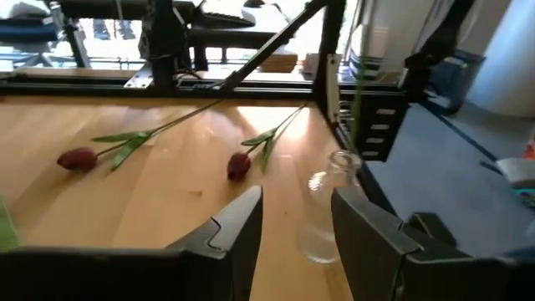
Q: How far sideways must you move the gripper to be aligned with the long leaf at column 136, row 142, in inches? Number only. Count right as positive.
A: -9.4
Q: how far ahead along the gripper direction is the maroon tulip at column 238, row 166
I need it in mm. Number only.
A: 273
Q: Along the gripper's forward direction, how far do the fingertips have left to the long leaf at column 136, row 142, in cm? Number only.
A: 34.3
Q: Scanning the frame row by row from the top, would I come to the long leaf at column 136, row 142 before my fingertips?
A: yes
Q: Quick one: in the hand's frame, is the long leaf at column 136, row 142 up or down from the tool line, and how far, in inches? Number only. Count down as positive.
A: 3.3
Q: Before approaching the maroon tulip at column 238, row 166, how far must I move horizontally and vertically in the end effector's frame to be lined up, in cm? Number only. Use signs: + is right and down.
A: -5.7, 10.0
